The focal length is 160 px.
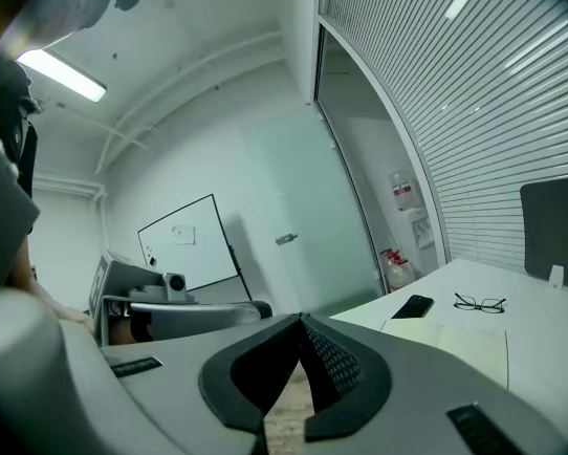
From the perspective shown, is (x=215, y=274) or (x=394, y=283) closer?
(x=394, y=283)

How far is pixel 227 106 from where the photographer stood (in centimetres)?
183.2

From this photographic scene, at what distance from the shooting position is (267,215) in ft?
5.122

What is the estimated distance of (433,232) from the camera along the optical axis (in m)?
0.529

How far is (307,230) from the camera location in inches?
59.03

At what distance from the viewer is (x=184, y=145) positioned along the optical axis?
6.226 ft

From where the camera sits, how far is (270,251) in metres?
1.800

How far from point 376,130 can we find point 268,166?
146.1 cm

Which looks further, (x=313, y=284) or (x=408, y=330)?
(x=313, y=284)

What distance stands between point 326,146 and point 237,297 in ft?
6.340

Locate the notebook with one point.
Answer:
[459,345]

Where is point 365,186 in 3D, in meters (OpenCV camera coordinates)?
(0.925, -0.486, 1.650)

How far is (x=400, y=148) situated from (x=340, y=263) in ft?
5.496

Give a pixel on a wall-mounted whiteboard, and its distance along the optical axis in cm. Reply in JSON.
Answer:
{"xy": [181, 241], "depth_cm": 159.4}

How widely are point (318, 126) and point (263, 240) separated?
1.374 meters

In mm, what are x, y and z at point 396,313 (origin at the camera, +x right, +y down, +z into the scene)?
(304, 239, 335)

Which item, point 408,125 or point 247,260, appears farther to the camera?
point 247,260

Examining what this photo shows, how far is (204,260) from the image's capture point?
1578mm

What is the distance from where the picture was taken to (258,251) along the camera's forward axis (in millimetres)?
1814
